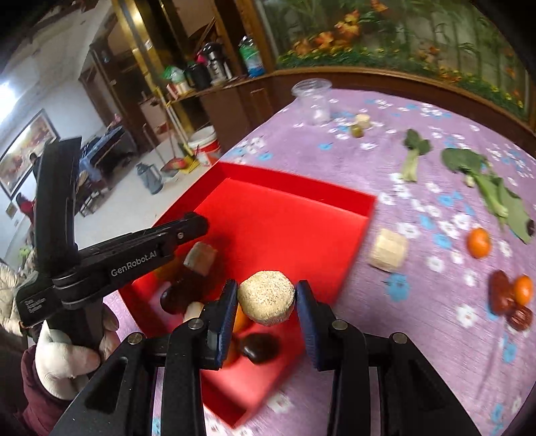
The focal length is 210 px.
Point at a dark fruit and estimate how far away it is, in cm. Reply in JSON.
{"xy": [259, 347], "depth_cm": 13.8}
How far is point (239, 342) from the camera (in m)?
0.14
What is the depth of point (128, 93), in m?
2.29
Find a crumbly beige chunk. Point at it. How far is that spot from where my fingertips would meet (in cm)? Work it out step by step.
Where the fingertips would meet: pixel (266, 288), depth: about 12.9 cm
Crumbly beige chunk: pixel (267, 294), depth: about 11.0 cm
Forward = object depth - fingertip depth = 11.0 - 12.9 = -1.9 cm
Right of the fingertips: about 0.0 cm
Down from the fingertips: about -0.2 cm
Straight-line distance = sqrt(forward^2 + right^2 + down^2) = sqrt((-1.9)^2 + 0.0^2 + (-0.2)^2) = 1.9 cm
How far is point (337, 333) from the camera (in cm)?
7.2
